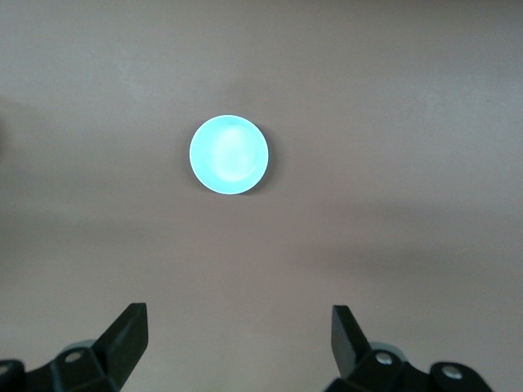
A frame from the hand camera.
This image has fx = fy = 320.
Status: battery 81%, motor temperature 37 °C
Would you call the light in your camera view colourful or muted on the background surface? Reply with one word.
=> Muted
gripper to the blue bowl at (230, 155) move?? left right up down fwd back
=> left 4.1 centimeters, then up 8.6 centimeters, then forward 36.7 centimeters
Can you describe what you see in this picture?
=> A round, pale turquoise object that looks like a small bowl or dish sits on a plain greyish surface, with the two black fingers of my gripper showing at the bottom edge.
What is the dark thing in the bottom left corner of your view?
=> It is one of the black fingers of my gripper.
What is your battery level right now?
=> My battery is at 81%.
